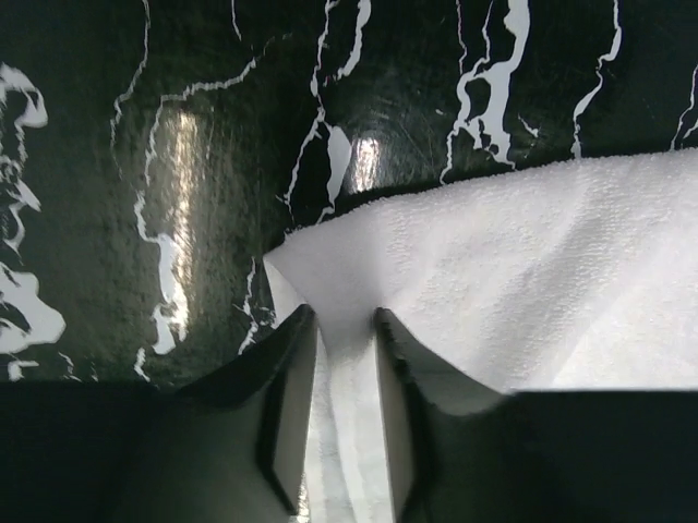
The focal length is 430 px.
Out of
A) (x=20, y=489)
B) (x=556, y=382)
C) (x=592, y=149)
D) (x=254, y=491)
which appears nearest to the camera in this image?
(x=20, y=489)

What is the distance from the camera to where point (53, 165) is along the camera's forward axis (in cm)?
13.9

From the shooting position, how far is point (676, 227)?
164 millimetres

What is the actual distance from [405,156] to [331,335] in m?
0.076

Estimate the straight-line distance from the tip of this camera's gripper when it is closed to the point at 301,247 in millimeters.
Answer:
33

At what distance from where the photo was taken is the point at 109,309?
0.533ft

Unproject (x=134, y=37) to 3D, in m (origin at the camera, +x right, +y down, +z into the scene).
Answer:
(-0.066, -0.069, 0.128)

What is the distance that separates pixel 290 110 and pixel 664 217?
0.146 m

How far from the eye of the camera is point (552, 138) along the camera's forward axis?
15.9cm

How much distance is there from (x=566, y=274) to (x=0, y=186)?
0.679 feet

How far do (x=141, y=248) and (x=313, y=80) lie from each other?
8.6 cm

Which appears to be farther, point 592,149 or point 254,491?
point 592,149

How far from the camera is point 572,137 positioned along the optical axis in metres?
0.160

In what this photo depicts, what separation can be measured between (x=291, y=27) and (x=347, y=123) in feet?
0.112

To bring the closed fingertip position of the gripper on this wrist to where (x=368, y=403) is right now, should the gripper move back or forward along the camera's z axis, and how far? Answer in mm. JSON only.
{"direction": "forward", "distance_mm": 40}

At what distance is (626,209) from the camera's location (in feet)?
0.524

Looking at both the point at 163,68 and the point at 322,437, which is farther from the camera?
the point at 322,437

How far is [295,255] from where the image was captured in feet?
0.530

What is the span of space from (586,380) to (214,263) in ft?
0.582

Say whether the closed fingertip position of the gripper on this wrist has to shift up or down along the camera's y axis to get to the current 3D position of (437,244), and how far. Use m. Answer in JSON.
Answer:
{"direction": "up", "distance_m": 0.027}

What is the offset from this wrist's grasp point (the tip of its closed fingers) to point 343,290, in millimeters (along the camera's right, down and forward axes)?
(-1, -10, 18)

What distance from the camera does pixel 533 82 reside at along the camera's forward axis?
0.149 m

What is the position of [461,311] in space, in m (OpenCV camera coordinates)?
(0.046, 0.019, 0.176)

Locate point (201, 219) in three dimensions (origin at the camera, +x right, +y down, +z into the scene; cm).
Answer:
(-5.4, -1.7, 15.3)

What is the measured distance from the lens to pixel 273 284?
16.6 centimetres

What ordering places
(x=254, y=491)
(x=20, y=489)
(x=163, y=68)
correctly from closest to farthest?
(x=20, y=489) < (x=254, y=491) < (x=163, y=68)
